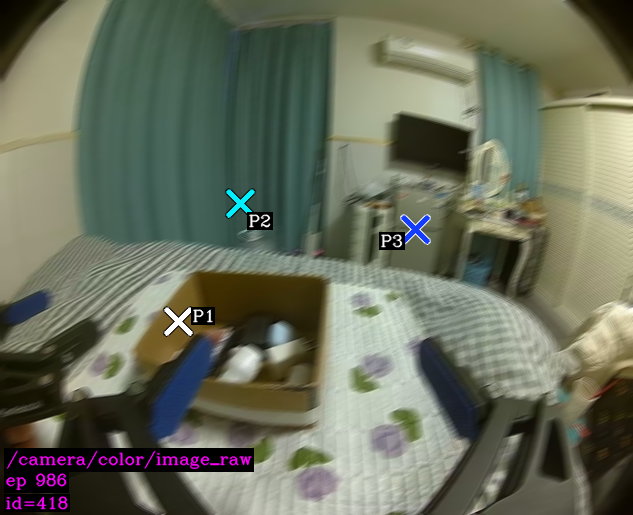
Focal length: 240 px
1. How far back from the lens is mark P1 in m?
Roughly 0.315 m
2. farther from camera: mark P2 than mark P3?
Yep
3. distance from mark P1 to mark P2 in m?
Roughly 2.073 m
